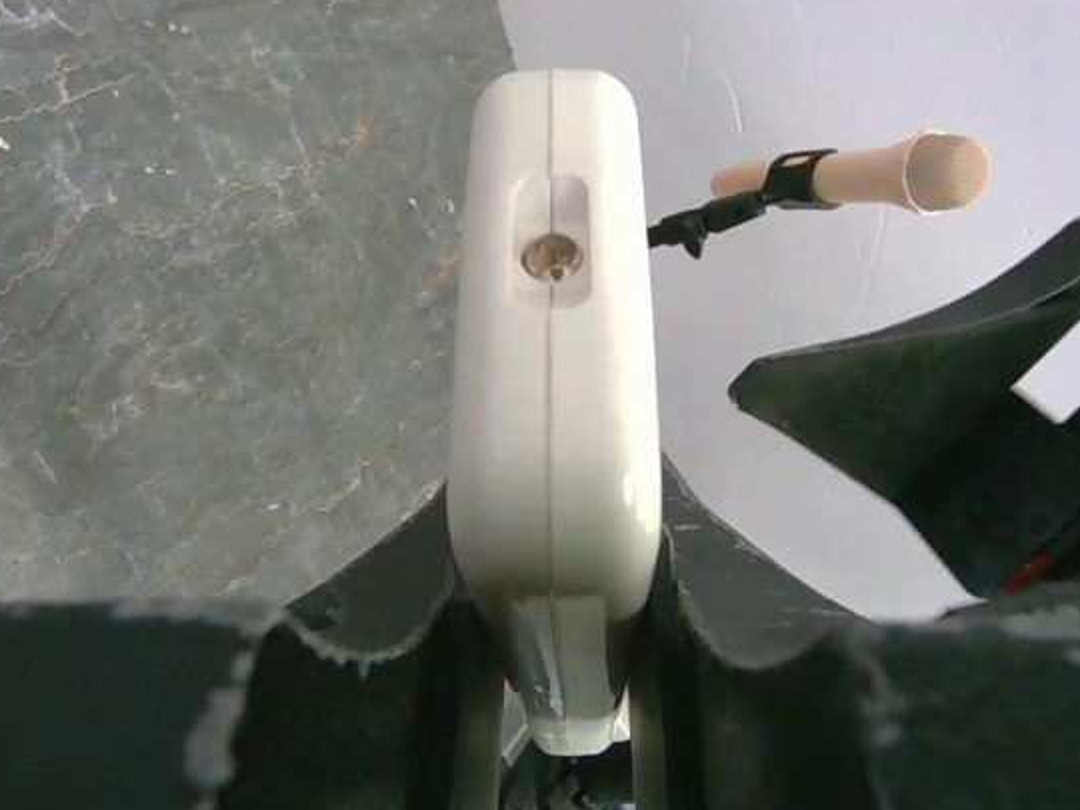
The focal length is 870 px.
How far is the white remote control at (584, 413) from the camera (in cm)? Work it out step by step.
Actual span ≈ 1.8 cm
Edges: (453, 413), (657, 413)
Span in the image = 657 − 453 = 204 px
Depth = focal length × actual span / span in the image = 870 × 1.8 / 204 = 7.7 cm
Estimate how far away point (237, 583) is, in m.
0.356
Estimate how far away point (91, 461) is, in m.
0.308
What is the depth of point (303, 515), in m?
0.399
